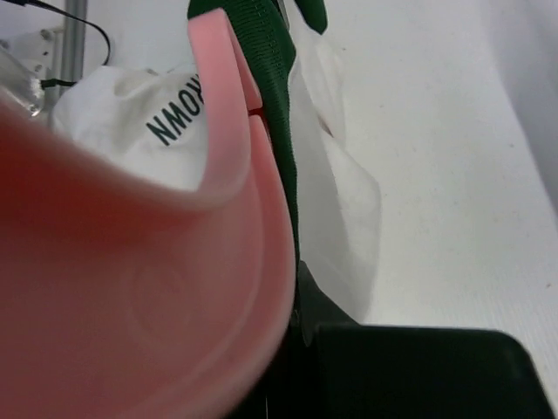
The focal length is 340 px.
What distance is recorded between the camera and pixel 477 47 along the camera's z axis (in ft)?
1.152

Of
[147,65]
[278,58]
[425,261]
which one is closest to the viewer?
[278,58]

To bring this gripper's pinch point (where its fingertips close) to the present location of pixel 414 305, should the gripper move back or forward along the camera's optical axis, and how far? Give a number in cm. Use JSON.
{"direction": "forward", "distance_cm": 14.0}

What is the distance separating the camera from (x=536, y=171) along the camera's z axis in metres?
0.306

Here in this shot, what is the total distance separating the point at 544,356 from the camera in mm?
263

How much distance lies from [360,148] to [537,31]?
0.231 metres

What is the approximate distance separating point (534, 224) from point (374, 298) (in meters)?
0.157

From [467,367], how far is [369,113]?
342 mm

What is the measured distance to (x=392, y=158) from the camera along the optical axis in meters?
0.327

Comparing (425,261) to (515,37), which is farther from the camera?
(515,37)

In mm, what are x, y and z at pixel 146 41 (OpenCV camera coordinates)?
(-161, -212, 419)

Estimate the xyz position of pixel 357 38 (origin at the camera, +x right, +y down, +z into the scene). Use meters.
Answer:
(0.091, -0.193, 0.375)

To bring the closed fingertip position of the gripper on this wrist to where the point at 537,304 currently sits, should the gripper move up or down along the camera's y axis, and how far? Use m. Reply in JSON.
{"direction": "down", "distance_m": 0.052}

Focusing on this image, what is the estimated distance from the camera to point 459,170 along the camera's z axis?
12.45 inches

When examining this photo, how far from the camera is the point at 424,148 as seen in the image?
32.7cm

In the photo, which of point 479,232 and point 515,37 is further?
point 515,37

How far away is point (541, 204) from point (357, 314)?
7.61 inches

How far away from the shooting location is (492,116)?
32.7 cm

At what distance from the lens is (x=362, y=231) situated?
30.7 cm

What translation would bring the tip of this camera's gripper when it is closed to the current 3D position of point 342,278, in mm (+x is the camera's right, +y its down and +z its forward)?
(59, 34, 150)

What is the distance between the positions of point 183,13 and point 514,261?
0.455 metres

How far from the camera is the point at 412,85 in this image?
0.348 meters

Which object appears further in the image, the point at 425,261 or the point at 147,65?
the point at 147,65

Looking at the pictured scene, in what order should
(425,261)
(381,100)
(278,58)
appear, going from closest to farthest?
(278,58) < (425,261) < (381,100)

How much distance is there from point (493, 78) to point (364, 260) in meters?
0.231

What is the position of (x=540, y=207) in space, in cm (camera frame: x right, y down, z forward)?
(23.5, -0.5, 29.7)

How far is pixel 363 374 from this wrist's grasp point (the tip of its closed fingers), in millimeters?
119
